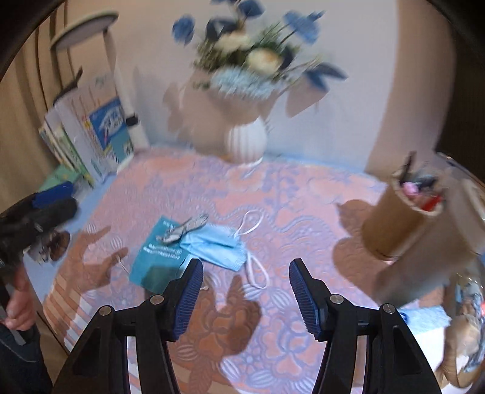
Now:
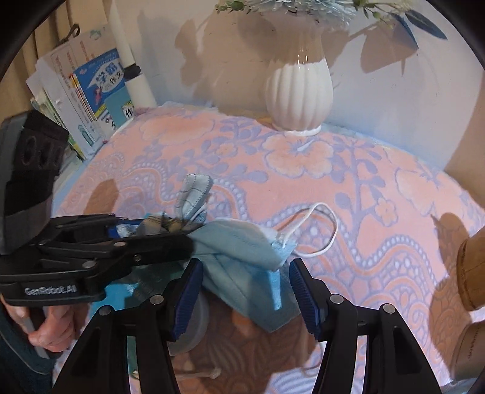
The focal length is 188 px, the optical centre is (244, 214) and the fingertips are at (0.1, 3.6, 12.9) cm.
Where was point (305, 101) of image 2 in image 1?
[247, 147]
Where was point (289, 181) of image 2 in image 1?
[239, 194]
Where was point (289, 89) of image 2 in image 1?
[237, 141]
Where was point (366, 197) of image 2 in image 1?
[283, 198]
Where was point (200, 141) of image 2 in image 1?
[187, 175]
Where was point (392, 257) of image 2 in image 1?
[299, 227]
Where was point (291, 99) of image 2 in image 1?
[239, 147]
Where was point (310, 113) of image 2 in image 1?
[252, 153]
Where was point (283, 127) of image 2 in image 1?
[237, 162]
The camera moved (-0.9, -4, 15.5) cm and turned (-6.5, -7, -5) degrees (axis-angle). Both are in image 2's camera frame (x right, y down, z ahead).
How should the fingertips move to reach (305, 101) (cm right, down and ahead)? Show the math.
Match in image 1: (247, 147)
Lens distortion: too large to triangulate
Depth by eye ≈ 17.5 cm
Right of the camera ≈ 6.8 cm
Down from the camera ≈ -12.6 cm
From the fingertips = (right, down, depth) - fingertips = (6.8, -12.6, 17.5) - (0.1, 3.6, 12.9) = (6.7, -16.2, 4.6) cm
Between the fingers? no
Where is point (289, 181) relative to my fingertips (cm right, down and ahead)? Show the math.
Match in image 1: (239, 194)
Lens distortion: too large to triangulate
Depth by eye ≈ 17.9 cm
Right of the camera ≈ 4.5 cm
Down from the camera ≈ -3.2 cm
From the fingertips = (right, down, depth) - fingertips = (4.5, -3.2, 17.9) - (0.1, 3.6, 12.9) = (4.4, -6.8, 5.0) cm
Between the fingers? no
